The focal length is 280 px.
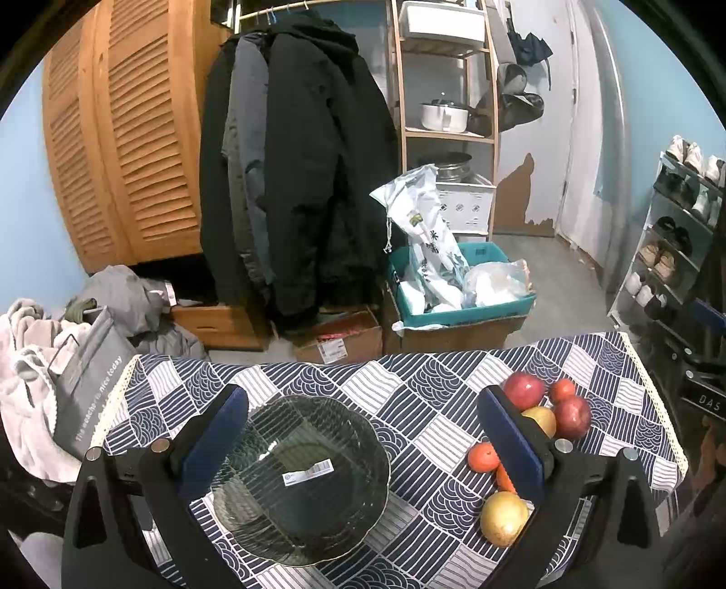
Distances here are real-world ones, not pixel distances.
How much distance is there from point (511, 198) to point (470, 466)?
5.648 feet

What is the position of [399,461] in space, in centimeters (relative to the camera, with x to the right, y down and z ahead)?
(5.1, 20.7, 32.5)

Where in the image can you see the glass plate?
(313, 458)

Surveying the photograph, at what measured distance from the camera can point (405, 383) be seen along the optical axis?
0.425 meters

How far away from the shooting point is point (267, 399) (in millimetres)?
421

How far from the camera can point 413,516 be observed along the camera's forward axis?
0.862ft

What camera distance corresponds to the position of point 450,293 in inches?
25.74

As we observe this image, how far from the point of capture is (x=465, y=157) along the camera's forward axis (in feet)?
2.656

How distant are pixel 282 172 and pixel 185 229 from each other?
383 mm

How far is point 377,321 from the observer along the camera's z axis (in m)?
0.851

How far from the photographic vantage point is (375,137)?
599 mm

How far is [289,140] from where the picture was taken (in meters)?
0.470

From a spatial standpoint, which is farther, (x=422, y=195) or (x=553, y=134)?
(x=553, y=134)

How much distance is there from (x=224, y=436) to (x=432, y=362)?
410 millimetres

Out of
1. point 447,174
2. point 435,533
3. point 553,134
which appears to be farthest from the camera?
point 553,134

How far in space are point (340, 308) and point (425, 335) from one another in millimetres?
404

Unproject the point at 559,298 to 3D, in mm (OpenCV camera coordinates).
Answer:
(1010, -37, 1160)

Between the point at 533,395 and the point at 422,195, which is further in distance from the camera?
the point at 422,195
